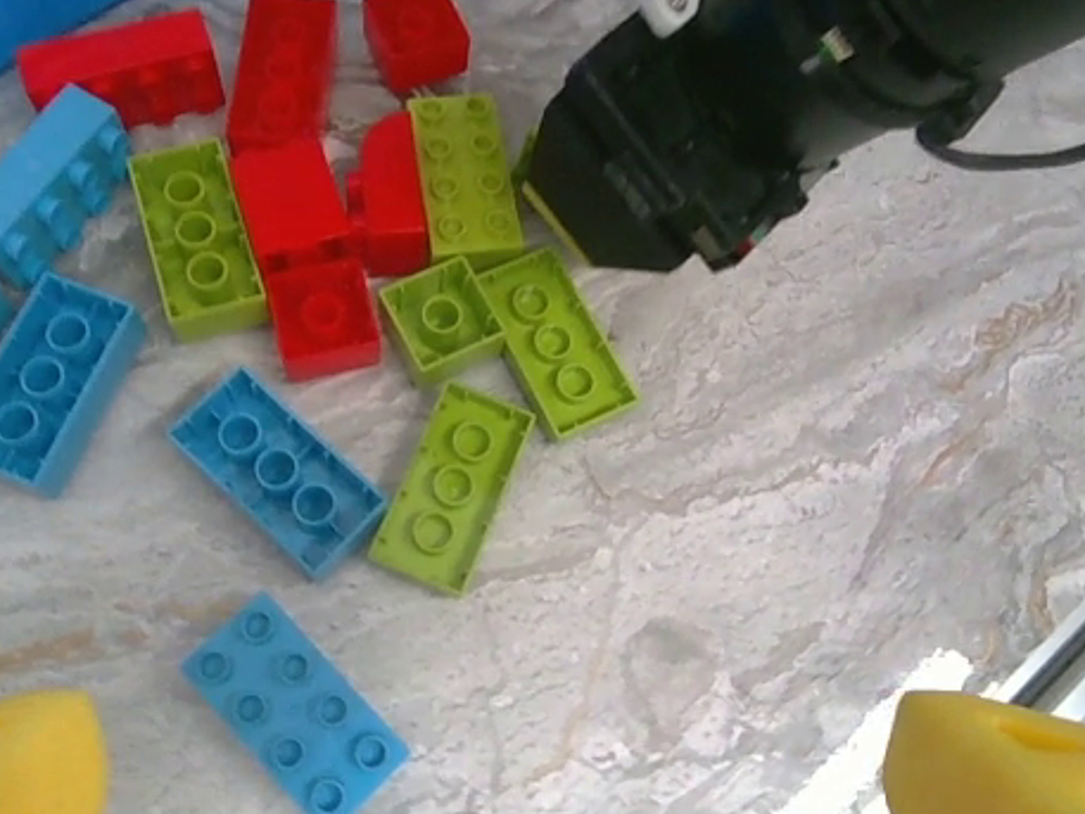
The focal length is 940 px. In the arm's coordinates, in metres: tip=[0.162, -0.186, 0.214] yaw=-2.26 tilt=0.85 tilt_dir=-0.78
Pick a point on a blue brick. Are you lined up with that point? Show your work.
Blue brick: at (293, 710)
Going straight down, the gripper lands at: (426, 770)
Gap right in the image: about -0.038 m
Gap up in the image: about 0.015 m
Image right, in the arm's axes = (cos(yaw), sin(yaw)) = (cos(-2.26), sin(-2.26)) = (-0.636, -0.772)
Image up, in the arm's axes = (-sin(yaw), cos(yaw)) = (0.772, -0.636)
Move = gap right * image right + gap up * image up = -0.038 * (-0.636, -0.772) + 0.015 * (0.772, -0.636) = (0.036, 0.020) m
Goal = tip + move = (0.162, -0.186) + (0.036, 0.020) = (0.198, -0.166) m
Length of the move = sqrt(0.036^2 + 0.020^2) = 0.041 m
Lined up (within 0.02 m)? 0.041 >= 0.02, so no
